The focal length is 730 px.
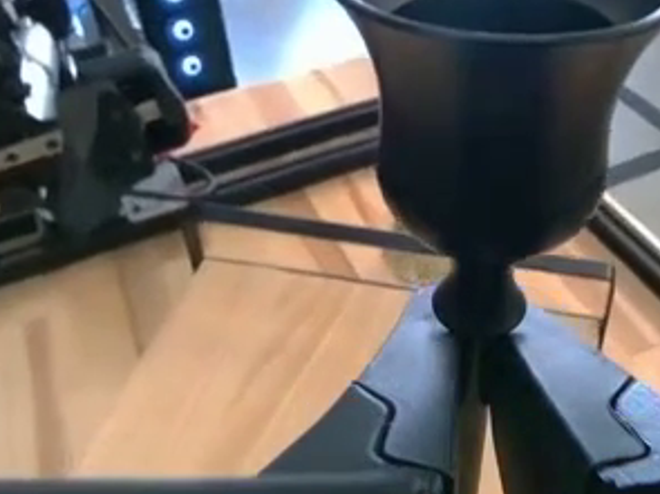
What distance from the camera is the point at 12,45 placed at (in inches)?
15.11

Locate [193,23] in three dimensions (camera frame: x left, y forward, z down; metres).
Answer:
(0.379, 2.086, -0.633)

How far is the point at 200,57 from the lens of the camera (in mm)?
2147

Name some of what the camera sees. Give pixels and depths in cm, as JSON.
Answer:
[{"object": "black candle stick holder", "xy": [502, 72], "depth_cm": 7.0}]

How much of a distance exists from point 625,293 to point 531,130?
488 mm

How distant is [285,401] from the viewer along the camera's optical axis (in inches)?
12.35

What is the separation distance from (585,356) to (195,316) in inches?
11.43

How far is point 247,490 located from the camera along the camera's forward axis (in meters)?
0.04

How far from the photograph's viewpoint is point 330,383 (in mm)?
318

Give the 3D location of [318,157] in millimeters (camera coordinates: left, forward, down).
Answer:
(8, 664, -81)

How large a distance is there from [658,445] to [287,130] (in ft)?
2.12

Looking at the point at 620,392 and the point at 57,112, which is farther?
the point at 57,112

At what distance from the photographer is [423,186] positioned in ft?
0.28

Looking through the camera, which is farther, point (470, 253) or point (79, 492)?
point (470, 253)

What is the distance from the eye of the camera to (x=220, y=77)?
2.21m

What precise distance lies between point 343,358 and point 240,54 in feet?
7.57

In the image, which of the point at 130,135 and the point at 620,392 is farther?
the point at 130,135

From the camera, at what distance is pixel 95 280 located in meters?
0.59
